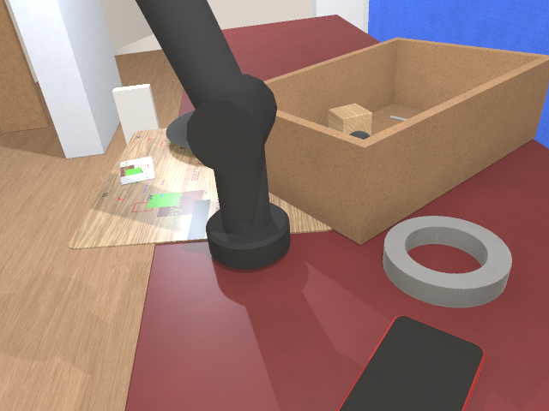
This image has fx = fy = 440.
Let me know the depth of the cube near (x=350, y=119). Give it in millimeters. No need to be exact. Don't use digits. Six hundred eighty-one millimetres.
Checking: how far is the spot at pixel (x=205, y=173) from my camera right now? Give it in millimeters. No need to be exact. Don't use digits. Six hundred seventy-three millimetres.
Less than 1200 millimetres from the camera: is that where the card near (x=136, y=170) is? Answer yes or no. Yes.
How far is it from the card near (x=136, y=170) over to the spot at pixel (x=54, y=266)? Give it in millimeters. No need to be exact. Don't use digits. One thousand one hundred thirty-seven millimetres.
The spot at pixel (x=221, y=80) — depth? Give it in millimeters. No need to be exact. Don't use digits. Three hundred eighty-five millimetres.
Estimate the distance between the camera and the spot at pixel (x=317, y=199). Give it in millimeters. No need to be exact. Don't use digits. Five hundred twenty-eight millimetres.
